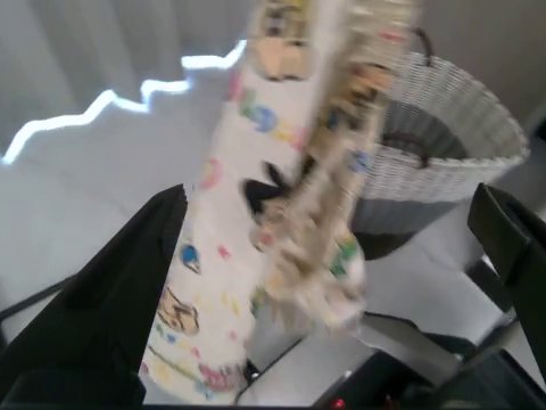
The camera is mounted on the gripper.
Could you tell me how far apart the spot at pixel [139, 108] and the spot at pixel [32, 243] really are?
Answer: roughly 52.5 centimetres
Compute the depth difference, the spot at pixel [145, 95] minus the spot at pixel [49, 183].
Answer: roughly 20.7 centimetres
If you stretched a string from the spot at pixel [49, 183] straight to the spot at pixel [439, 229], how long would it be?
Answer: roughly 115.8 centimetres
Is the spot at pixel [206, 120] farther from the camera than the spot at pixel [32, 243]?
Answer: yes
Give me the depth of the spot at pixel [439, 229].
Answer: roughly 113.1 centimetres
